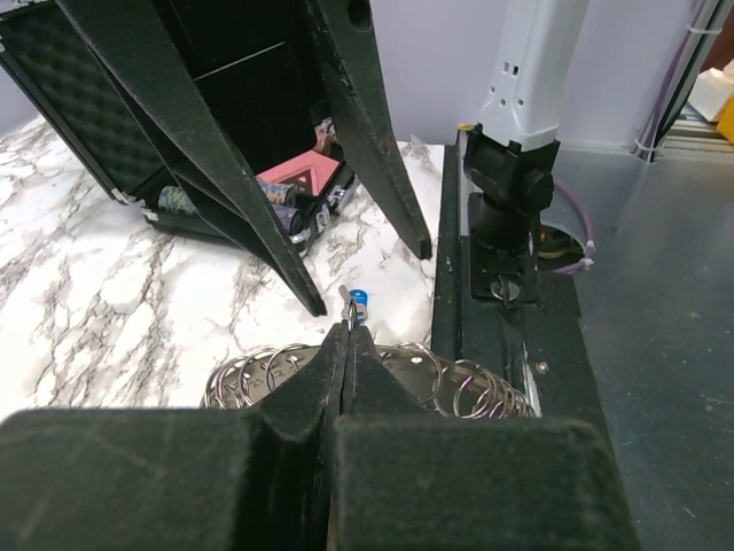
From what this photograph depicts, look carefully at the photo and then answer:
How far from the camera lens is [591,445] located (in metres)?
0.03

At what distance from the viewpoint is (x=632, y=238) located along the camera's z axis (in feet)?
1.84

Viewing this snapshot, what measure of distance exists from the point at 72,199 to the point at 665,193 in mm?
826

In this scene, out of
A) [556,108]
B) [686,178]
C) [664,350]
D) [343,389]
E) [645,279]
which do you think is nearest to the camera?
[343,389]

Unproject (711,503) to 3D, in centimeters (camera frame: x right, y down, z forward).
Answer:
(25.5, 16.6, 33.3)

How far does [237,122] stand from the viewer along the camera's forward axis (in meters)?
0.17

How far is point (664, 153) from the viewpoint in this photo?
723 mm

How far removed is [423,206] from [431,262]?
0.376 feet

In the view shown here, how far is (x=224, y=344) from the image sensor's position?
0.43 meters

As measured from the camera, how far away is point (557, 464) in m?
0.03

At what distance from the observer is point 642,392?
401 mm

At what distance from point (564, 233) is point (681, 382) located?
0.23 m

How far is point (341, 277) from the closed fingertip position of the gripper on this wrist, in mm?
354

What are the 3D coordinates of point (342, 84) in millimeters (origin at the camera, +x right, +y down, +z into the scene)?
(-9, -63, 145)

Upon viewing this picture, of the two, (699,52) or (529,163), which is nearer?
(529,163)

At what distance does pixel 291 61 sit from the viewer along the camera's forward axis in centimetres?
16.5

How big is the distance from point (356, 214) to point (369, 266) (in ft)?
0.34

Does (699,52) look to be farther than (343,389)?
Yes

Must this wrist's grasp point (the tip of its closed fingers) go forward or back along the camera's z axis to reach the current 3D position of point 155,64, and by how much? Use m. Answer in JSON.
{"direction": "back", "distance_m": 0.026}

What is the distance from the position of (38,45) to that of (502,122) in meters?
0.47

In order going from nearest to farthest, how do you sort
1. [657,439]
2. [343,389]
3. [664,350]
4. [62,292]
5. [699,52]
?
[343,389], [657,439], [664,350], [62,292], [699,52]

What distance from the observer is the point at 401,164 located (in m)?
0.15

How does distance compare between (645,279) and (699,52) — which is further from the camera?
(699,52)

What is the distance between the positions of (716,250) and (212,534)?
67.9cm

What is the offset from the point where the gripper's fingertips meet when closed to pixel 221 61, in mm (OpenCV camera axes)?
(-44, -93, 2)

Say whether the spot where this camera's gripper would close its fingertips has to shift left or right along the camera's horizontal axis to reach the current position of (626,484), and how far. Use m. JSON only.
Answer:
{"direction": "right", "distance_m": 0.203}

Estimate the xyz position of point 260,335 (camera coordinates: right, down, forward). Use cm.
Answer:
(-10.7, 5.3, 43.8)
